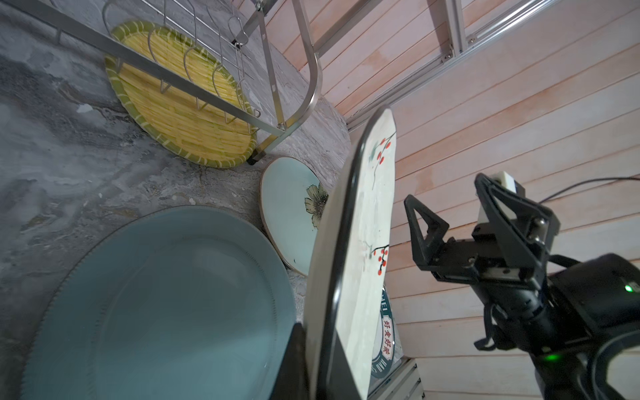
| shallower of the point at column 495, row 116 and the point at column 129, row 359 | the point at column 129, row 359 |
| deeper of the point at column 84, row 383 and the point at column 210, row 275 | the point at column 210, row 275 |
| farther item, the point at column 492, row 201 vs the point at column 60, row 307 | the point at column 492, row 201 |
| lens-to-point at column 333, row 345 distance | 7 centimeters |
